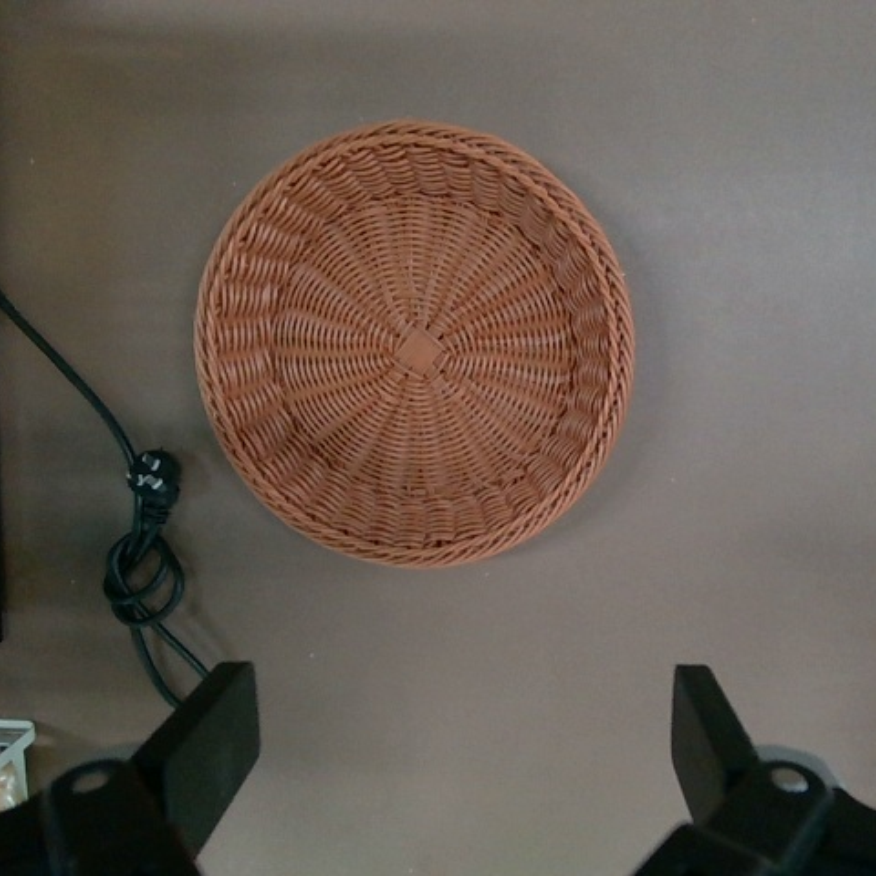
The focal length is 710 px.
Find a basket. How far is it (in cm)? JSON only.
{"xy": [415, 314], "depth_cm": 50.5}
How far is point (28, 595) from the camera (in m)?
0.565
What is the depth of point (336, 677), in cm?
57.2
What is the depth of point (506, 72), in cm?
48.3
